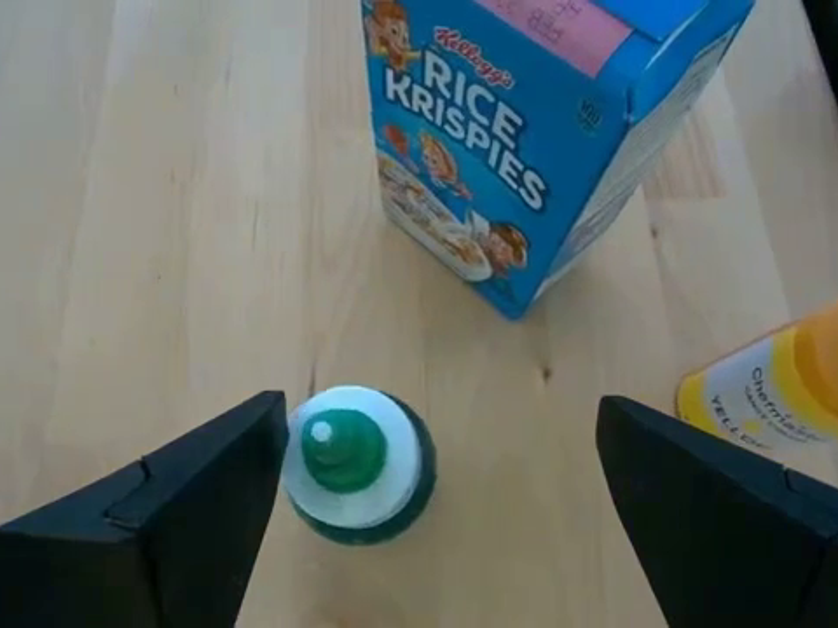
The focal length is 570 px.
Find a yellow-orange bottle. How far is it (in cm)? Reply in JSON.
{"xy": [819, 377], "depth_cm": 13.6}
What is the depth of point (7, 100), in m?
0.25
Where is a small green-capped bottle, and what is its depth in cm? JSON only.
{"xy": [353, 463], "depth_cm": 10.0}
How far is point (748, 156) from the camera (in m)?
0.24
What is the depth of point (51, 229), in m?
0.23
